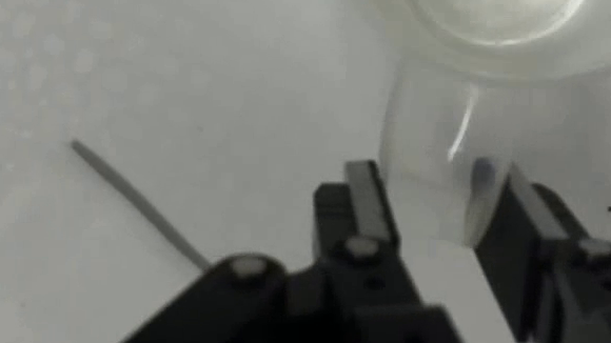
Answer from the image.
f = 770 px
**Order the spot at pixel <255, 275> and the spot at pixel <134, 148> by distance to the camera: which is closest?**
the spot at pixel <255, 275>

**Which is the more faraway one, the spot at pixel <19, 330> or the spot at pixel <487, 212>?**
the spot at pixel <19, 330>

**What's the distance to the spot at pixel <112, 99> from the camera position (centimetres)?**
23.9 cm

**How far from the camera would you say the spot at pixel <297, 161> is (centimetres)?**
23.7 cm

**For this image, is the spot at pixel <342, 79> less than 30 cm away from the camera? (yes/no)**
yes

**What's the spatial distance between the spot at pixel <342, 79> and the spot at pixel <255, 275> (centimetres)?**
12.4 cm

